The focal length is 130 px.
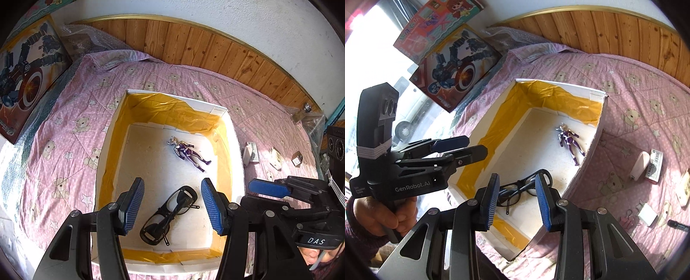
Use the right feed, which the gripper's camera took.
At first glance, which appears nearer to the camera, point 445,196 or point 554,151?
point 554,151

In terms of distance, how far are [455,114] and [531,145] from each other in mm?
430

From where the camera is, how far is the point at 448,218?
0.066 metres

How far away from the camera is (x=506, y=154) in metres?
0.363

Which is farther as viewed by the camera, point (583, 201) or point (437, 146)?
point (583, 201)

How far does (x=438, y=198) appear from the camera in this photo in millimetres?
431

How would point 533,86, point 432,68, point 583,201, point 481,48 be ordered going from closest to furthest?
point 583,201, point 533,86, point 432,68, point 481,48

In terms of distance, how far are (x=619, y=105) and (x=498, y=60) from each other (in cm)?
65.0

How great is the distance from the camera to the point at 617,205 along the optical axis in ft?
0.599

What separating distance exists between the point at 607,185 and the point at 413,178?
0.305 m

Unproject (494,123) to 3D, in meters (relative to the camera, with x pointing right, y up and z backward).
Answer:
(-0.053, 0.047, -0.321)

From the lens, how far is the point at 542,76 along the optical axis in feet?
1.524

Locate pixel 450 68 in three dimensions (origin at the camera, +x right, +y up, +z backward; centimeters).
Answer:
(-34.3, 39.0, -55.3)

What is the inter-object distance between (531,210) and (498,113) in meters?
0.240

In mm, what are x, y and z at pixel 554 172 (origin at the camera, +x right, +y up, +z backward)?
(85, -66, -282)

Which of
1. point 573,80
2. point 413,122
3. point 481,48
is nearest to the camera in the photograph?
point 573,80

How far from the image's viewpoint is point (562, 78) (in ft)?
1.349

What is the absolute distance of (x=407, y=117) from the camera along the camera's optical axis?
3.520m

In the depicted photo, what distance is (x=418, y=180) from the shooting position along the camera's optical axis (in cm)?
8.3

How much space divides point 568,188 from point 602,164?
0.154 meters

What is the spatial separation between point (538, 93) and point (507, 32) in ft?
1.659

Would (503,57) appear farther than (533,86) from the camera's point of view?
Yes

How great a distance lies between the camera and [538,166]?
1.004 feet
